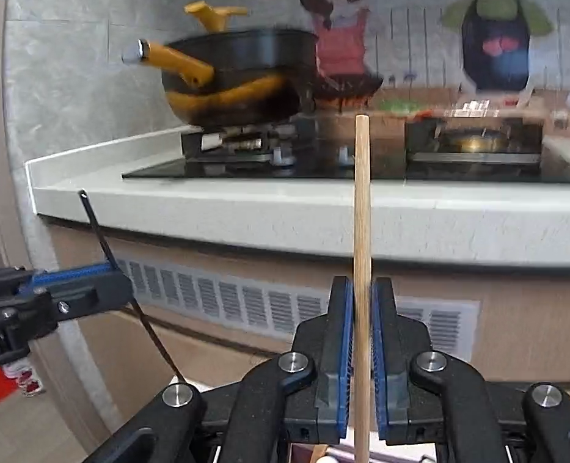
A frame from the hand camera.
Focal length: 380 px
- Need to know the nearer one: pixel column 493, row 247 or pixel column 107, row 180.
(1) pixel column 493, row 247
(2) pixel column 107, row 180
- (1)
- Need depth of pixel column 162, row 55 from the camera.
(1) 0.652 meters
(2) 0.428 meters
- (2)
- From pixel column 186, row 204, how far is pixel column 493, row 247?
(1) 0.157 meters
(2) 0.674 meters
(3) 1.398 meters
(4) 0.325 meters
- (4)
- Farther one, pixel column 186, row 204 or pixel column 164, row 25?
(1) pixel column 186, row 204
(2) pixel column 164, row 25
- (2)
- What distance is pixel column 485, row 72 from the camera at?
(1) 0.699 meters
(2) 0.353 meters
(3) 1.385 meters
- (1)
- How far back from the lens is pixel column 429, row 134?
(1) 0.310 meters
(2) 0.188 meters
(3) 0.512 meters
- (3)
- Estimate the real-world distance between pixel column 164, row 25 and pixel column 107, row 180.
(1) 0.557 meters
(2) 0.277 meters
- (1)
